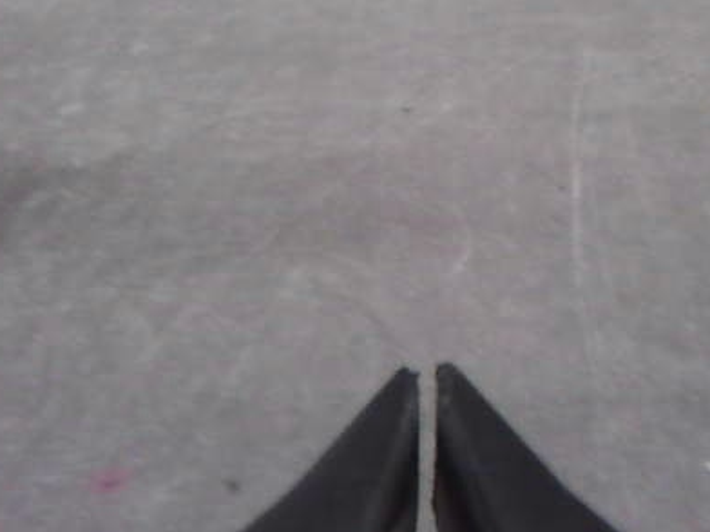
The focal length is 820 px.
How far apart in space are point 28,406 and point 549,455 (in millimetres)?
173

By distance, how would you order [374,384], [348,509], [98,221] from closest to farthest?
[348,509] → [374,384] → [98,221]

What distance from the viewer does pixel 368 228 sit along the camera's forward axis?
0.36 m

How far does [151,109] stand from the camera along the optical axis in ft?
1.54

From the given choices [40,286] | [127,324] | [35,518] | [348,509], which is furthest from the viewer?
[40,286]

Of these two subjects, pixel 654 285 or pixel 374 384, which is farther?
pixel 654 285

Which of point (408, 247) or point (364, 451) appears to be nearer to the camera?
point (364, 451)

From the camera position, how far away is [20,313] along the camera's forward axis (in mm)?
330

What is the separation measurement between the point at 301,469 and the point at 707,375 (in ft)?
0.47

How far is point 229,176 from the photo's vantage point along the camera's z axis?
0.41 meters

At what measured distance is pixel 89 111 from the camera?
0.47 meters

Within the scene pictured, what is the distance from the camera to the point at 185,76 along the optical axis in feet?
1.65

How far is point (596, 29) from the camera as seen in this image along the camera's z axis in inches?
21.13

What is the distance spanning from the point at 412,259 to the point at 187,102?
19.9 cm

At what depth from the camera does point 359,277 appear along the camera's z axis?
13.25 inches

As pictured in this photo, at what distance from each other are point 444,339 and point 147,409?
0.346ft

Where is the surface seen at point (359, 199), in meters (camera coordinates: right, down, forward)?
(0.002, -0.031, 0.383)

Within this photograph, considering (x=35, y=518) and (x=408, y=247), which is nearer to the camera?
(x=35, y=518)

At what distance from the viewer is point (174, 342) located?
12.26 inches

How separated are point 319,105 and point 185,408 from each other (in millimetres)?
228

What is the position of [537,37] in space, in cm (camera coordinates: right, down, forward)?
(12.2, -15.4, 53.2)

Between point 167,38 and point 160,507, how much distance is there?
381 millimetres

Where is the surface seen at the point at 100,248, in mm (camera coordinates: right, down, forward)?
(-108, -8, 362)
